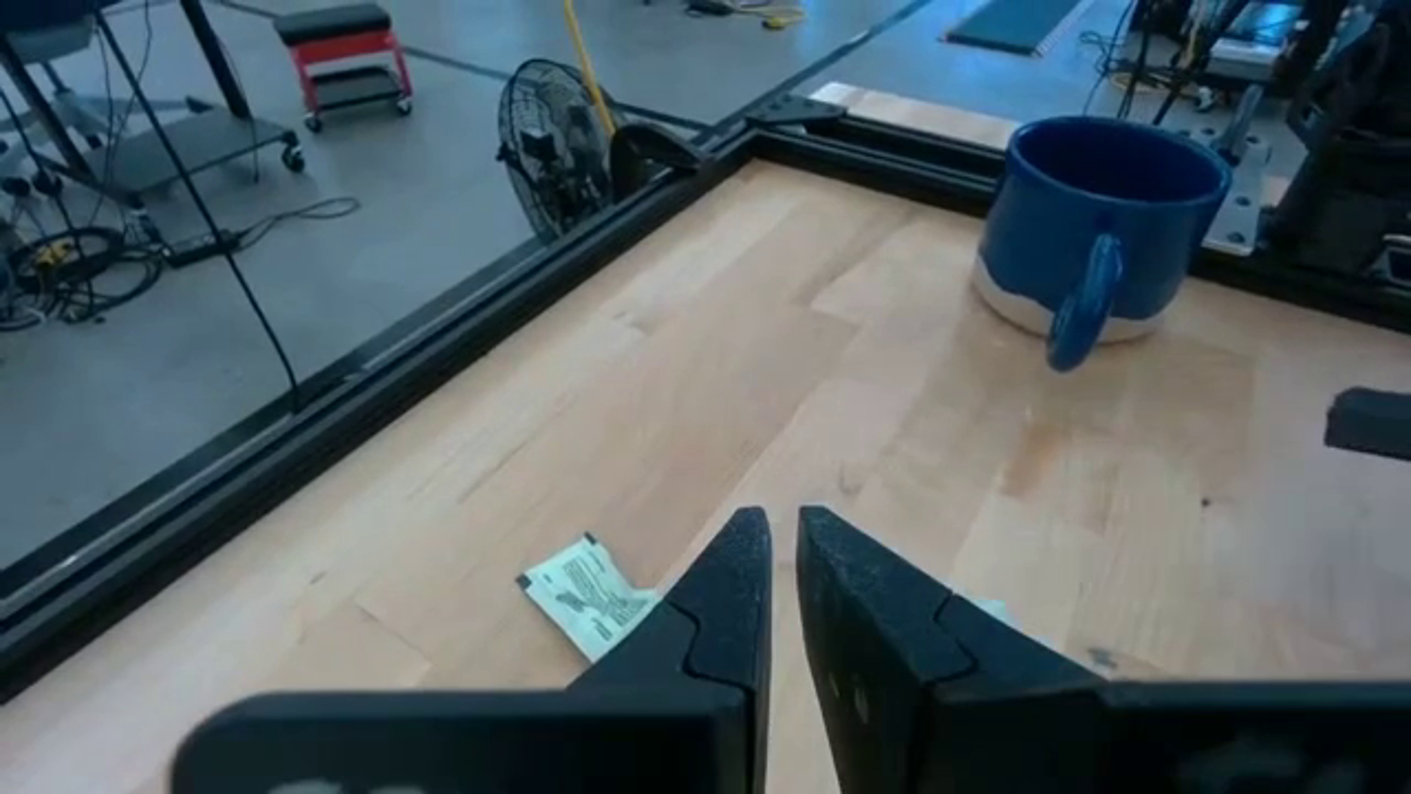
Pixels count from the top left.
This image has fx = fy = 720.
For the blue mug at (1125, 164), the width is 0.098m.
